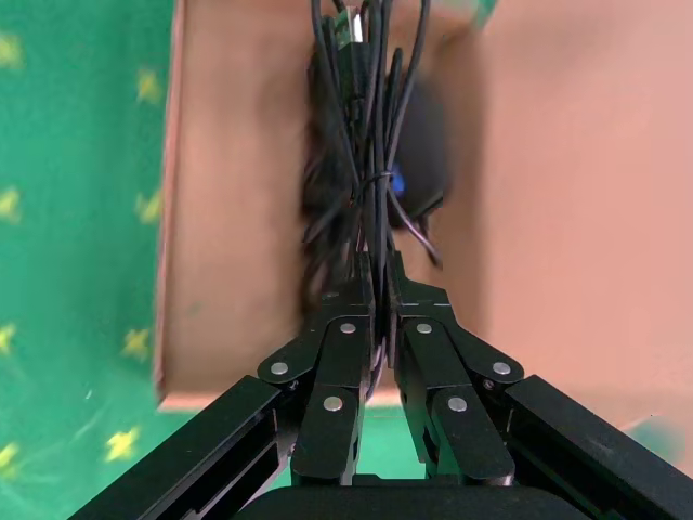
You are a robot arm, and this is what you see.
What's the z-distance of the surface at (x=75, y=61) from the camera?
Approx. 24.9 centimetres

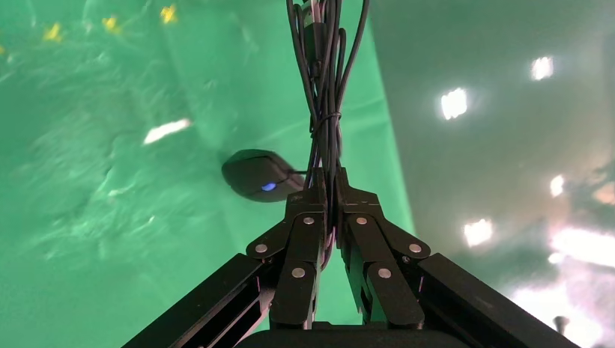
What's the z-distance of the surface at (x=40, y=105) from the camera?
Approx. 24.9 centimetres

